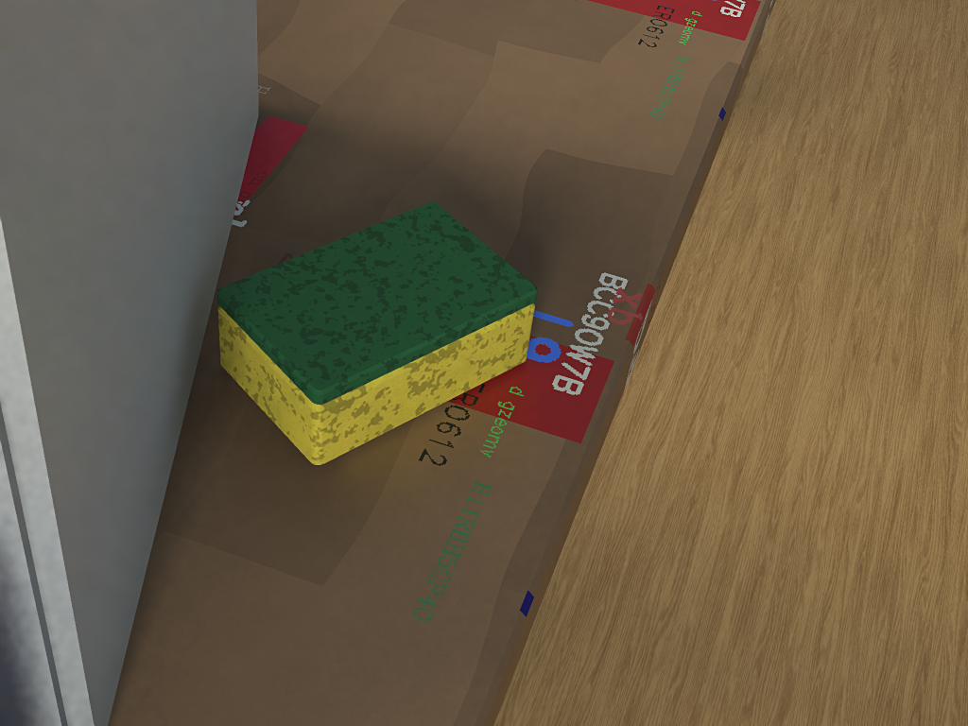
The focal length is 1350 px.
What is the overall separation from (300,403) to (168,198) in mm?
74

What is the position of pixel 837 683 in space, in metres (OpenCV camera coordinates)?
(0.390, 0.354, 1.489)

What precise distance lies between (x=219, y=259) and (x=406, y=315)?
91 millimetres

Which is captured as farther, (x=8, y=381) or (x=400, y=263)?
(x=400, y=263)

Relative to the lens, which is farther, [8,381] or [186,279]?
[186,279]

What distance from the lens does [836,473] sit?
1.72 m

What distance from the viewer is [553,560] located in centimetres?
41.8

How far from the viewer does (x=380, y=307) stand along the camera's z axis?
42.3cm

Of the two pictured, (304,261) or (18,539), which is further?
(304,261)

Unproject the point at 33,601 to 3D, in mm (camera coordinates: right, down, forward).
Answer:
(-97, 51, 290)

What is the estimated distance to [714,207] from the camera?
2.12 metres

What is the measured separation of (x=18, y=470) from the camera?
0.872 feet

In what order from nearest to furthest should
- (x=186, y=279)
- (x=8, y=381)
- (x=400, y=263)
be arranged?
(x=8, y=381) < (x=186, y=279) < (x=400, y=263)

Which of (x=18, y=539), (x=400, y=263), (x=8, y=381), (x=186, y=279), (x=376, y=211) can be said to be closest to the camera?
(x=8, y=381)

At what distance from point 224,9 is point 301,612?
198mm

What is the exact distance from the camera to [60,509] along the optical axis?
11.00 inches

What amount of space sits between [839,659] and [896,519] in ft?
0.79

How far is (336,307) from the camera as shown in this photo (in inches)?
16.59

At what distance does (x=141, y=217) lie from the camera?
33.6 cm

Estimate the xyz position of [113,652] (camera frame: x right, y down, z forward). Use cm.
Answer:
(-9.5, 7.5, 34.7)

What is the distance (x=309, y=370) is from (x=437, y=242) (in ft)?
0.24

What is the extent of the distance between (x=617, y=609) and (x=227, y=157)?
1.14 m

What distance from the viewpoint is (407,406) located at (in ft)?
1.40
